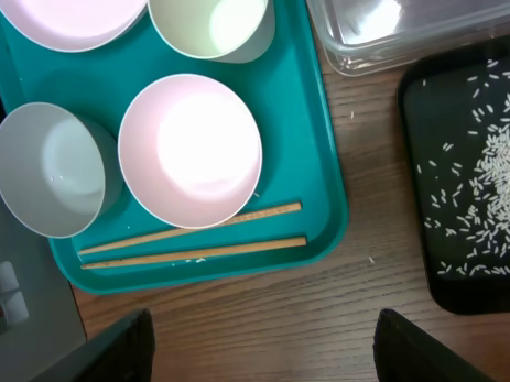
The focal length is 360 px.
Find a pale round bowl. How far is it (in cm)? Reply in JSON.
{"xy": [191, 152], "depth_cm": 31.8}
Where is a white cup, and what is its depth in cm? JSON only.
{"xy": [219, 31], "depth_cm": 29.7}
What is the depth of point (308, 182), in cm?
30.7
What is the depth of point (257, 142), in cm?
29.6
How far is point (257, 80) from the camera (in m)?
0.301
